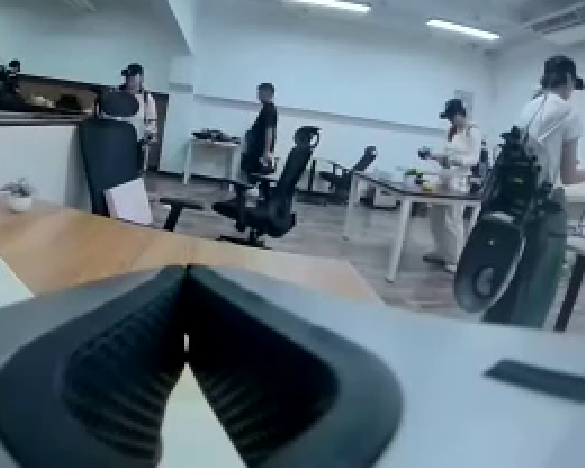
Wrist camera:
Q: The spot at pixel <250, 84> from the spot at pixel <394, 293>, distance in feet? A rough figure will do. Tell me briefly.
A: Around 12 feet, point to point.
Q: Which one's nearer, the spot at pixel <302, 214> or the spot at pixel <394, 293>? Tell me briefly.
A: That would be the spot at pixel <394, 293>.
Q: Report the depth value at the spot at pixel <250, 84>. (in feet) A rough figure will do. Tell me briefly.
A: 15 feet, roughly.
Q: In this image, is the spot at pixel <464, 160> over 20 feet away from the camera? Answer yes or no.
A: No
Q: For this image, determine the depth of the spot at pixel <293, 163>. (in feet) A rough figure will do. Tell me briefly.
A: Depth: 8 feet.
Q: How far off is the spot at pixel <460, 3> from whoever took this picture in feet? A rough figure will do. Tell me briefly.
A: Depth: 14 feet.
